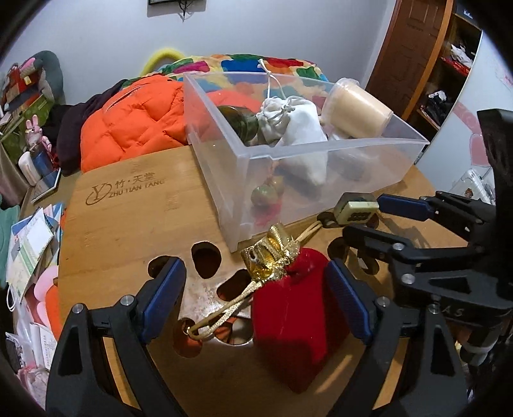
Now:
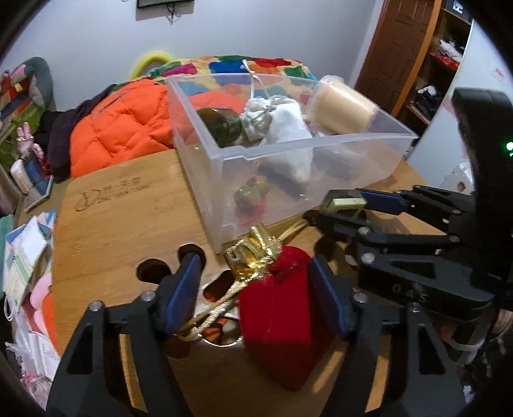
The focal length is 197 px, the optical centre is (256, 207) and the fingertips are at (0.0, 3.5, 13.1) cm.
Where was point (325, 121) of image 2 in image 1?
[340, 124]
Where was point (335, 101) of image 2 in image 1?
[351, 104]
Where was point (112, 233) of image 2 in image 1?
[122, 228]
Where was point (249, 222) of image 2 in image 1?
[265, 221]
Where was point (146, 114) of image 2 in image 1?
[159, 110]
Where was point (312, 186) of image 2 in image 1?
[326, 188]
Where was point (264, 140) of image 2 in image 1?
[281, 140]
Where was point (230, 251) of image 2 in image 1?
[248, 251]
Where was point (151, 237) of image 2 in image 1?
[163, 233]
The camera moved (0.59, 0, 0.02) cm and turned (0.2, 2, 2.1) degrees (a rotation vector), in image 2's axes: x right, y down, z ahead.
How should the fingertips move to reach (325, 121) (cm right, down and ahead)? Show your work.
In image 1: (340, 124)
Lens distortion: too large to triangulate
Depth ≈ 18.8 cm
Right of the camera ≈ 7.4 cm
Down from the camera ≈ -9.2 cm
From the fingertips = (right, down, depth) − fingertips = (7.4, -9.2, 18.8) − (0.0, 3.5, 13.1) = (7.4, -12.7, 5.7) cm
Between the fingers? no
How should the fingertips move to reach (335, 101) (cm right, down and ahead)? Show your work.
In image 1: (351, 104)
Lens distortion: too large to triangulate
Depth ≈ 16.8 cm
Right of the camera ≈ 8.0 cm
Down from the camera ≈ -10.7 cm
From the fingertips = (right, down, depth) − fingertips = (8.0, -10.7, 16.8) − (0.0, 3.5, 13.1) = (8.0, -14.2, 3.7) cm
Between the fingers? no
